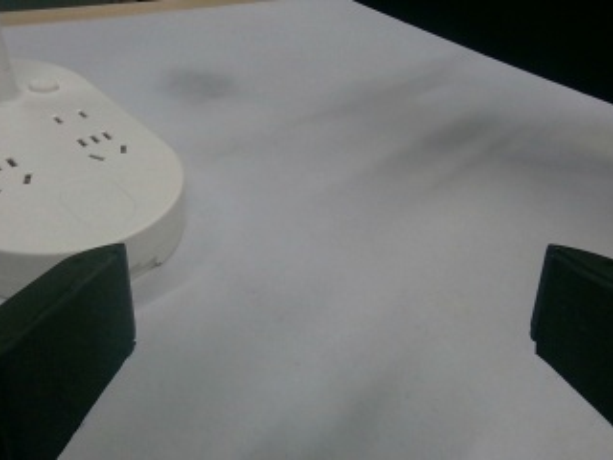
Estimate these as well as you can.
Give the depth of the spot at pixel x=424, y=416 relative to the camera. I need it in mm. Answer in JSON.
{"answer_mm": 164}
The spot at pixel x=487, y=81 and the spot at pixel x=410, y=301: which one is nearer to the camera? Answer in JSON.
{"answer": "spot at pixel x=410, y=301"}
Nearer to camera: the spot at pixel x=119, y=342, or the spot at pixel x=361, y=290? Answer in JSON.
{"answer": "spot at pixel x=119, y=342"}
